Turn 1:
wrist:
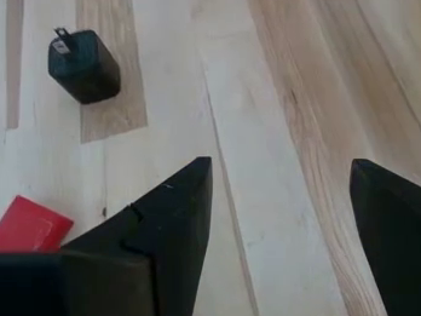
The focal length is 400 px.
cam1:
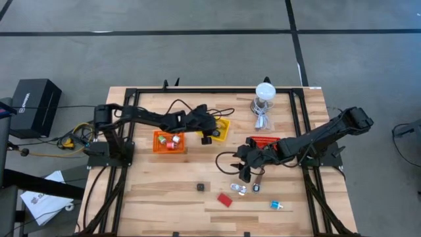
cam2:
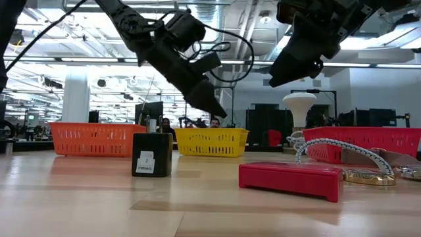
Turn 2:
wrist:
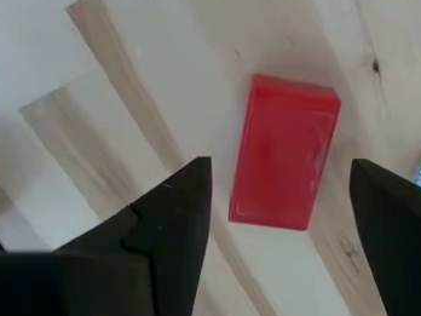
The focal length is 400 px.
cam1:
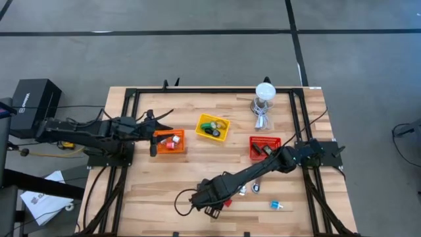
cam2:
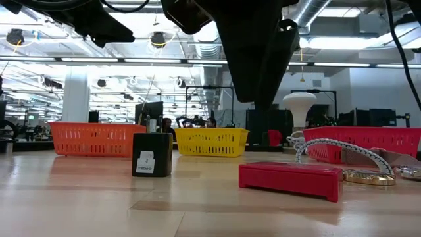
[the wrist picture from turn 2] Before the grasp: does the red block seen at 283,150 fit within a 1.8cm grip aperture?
Nope.
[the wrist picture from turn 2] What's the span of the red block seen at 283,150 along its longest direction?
6.2cm, roughly.
